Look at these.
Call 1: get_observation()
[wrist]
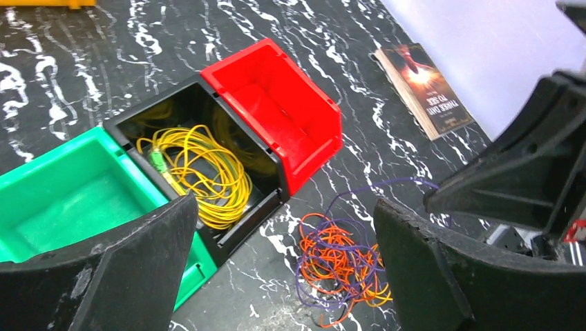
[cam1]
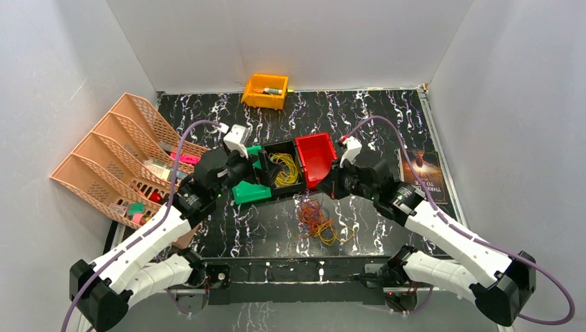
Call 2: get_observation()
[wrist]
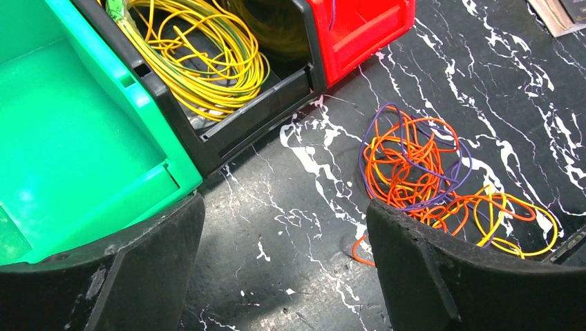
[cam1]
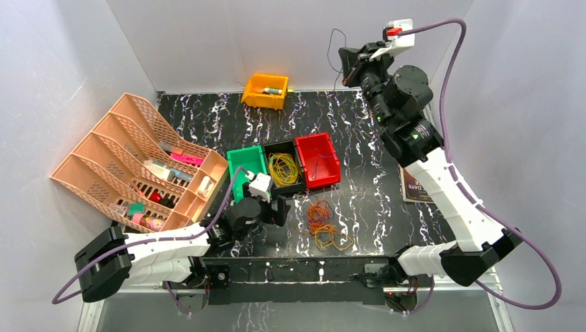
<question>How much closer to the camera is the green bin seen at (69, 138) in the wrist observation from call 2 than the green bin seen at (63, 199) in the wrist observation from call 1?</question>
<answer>94 millimetres</answer>
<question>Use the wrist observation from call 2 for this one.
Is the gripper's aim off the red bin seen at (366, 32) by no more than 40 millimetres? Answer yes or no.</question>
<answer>no</answer>
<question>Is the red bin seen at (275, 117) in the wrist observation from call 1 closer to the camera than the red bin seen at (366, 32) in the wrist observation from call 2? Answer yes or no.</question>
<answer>no</answer>
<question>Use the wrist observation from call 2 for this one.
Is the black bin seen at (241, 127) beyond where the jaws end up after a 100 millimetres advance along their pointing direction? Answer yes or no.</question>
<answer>no</answer>
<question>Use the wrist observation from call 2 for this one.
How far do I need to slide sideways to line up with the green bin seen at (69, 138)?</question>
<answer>157 millimetres to the left</answer>
